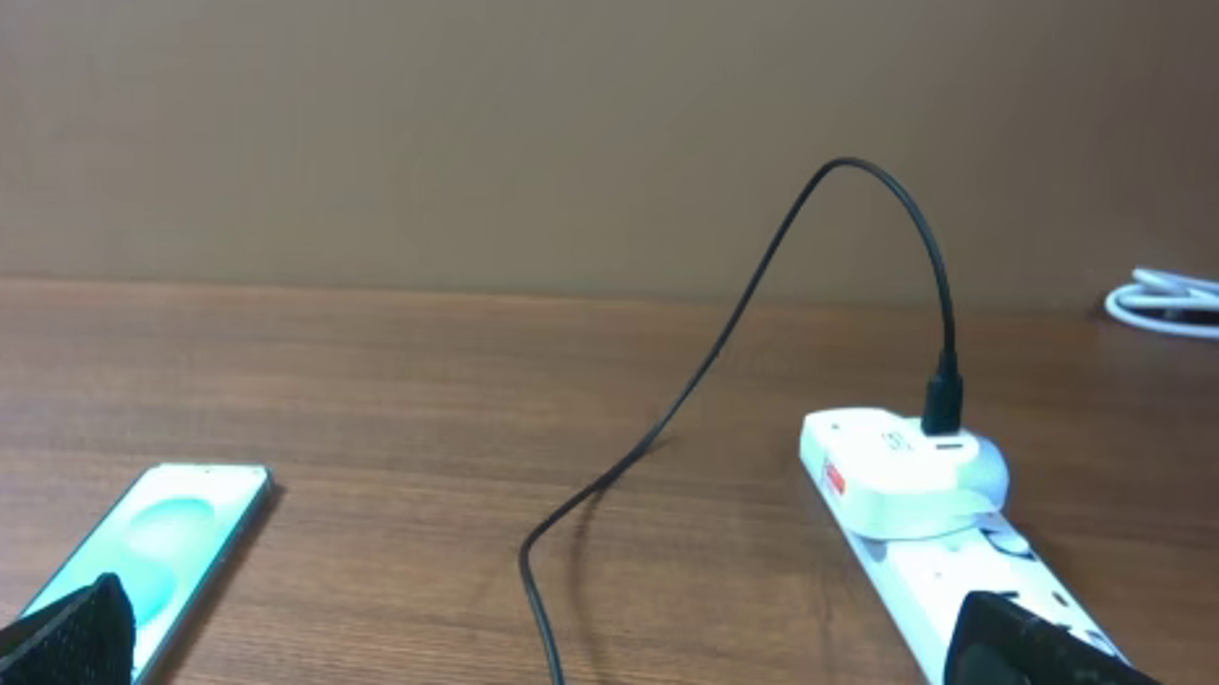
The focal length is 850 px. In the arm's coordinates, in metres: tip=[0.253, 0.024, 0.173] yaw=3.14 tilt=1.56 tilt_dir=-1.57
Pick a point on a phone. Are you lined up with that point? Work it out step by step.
Phone: pixel (163, 539)
Where the gripper would land if lowered straight down: below the picture
Gap right in the picture ≈ -0.176 m
Gap up in the picture ≈ 0.233 m
Picture right, in the arm's axes = (cos(yaw), sin(yaw)) = (cos(3.14), sin(3.14)) = (-1.000, 0.002)
Picture up, in the arm's axes = (-sin(yaw), cos(yaw)) = (-0.002, -1.000)
Move = gap right × picture right + gap up × picture up = -0.176 × (-1.000, 0.002) + 0.233 × (-0.002, -1.000) = (0.176, -0.233) m
Goal = tip + move = (0.253, 0.024) + (0.176, -0.233) = (0.429, -0.209) m
Length of the move = √(0.176² + (-0.233)²) = 0.292 m
Lined up (within 0.02 m)? 0.292 ≥ 0.02, so no
